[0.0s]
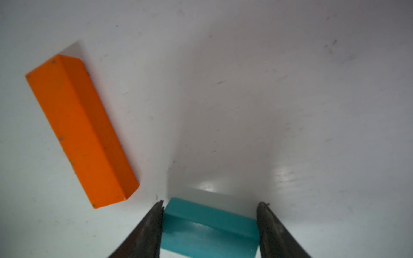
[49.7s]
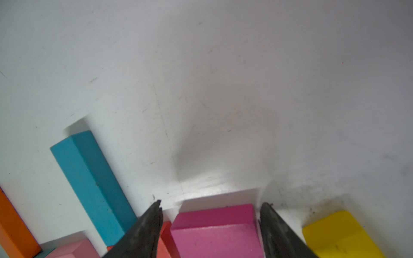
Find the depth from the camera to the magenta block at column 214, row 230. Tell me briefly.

It's 9.4 cm away.

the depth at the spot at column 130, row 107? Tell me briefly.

I'd estimate 10.1 cm.

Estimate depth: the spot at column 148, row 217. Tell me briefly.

7.9 cm from the camera.

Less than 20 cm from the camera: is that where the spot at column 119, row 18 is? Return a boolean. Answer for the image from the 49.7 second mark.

true

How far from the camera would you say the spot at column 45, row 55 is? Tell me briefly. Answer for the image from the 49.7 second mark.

It's about 10.7 cm away.

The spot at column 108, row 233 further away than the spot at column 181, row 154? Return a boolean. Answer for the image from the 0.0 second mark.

true

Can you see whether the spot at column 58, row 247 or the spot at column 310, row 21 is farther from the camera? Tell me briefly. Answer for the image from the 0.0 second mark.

The more distant is the spot at column 58, row 247.

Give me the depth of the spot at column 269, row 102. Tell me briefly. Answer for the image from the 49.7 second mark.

Roughly 8.2 cm from the viewpoint.

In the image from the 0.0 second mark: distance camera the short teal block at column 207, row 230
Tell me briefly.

Depth: 8.2 cm.

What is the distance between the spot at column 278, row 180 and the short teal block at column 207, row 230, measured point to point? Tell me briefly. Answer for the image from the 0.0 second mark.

Approximately 5.0 cm.

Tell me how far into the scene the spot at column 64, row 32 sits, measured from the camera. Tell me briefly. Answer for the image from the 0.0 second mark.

Roughly 8.2 cm from the viewpoint.

